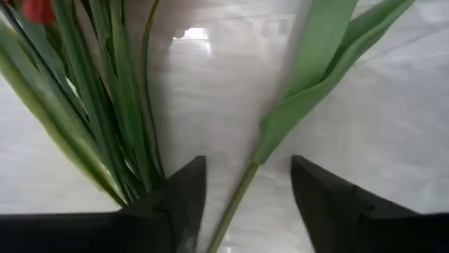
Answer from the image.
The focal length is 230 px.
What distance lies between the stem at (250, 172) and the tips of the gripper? 0.3cm away.
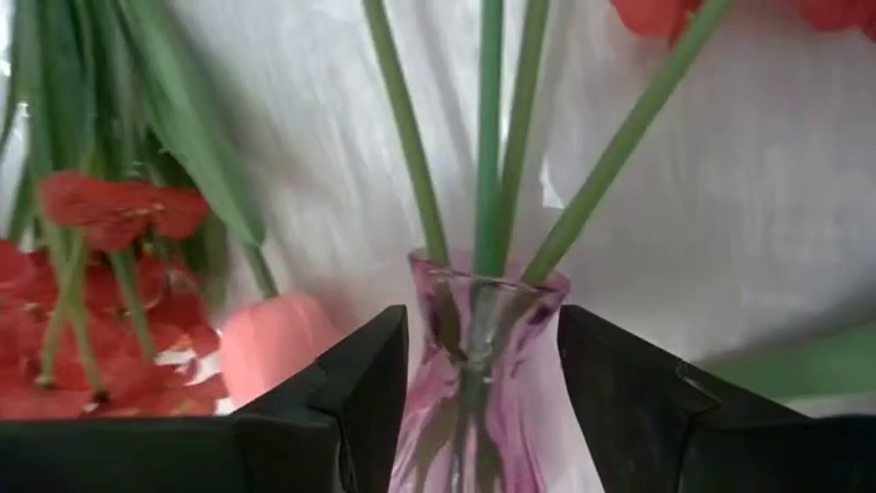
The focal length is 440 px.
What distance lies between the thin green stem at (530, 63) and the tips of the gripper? 6.5cm away.
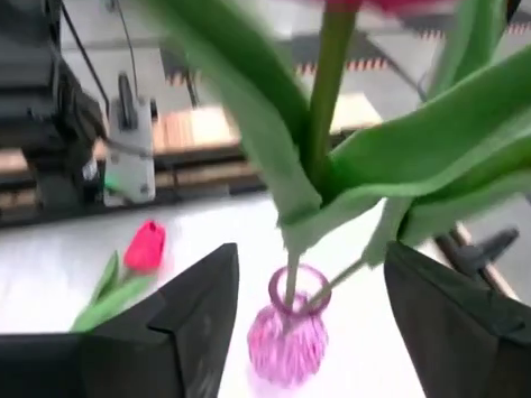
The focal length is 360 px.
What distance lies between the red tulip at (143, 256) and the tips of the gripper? 24.2cm away.
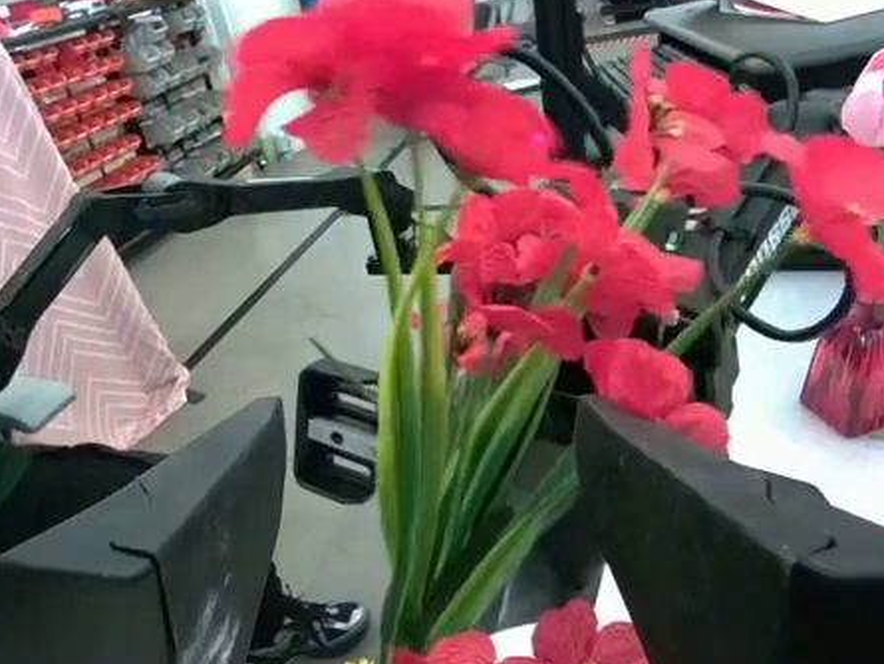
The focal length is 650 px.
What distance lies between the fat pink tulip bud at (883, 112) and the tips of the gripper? 44.0cm away.
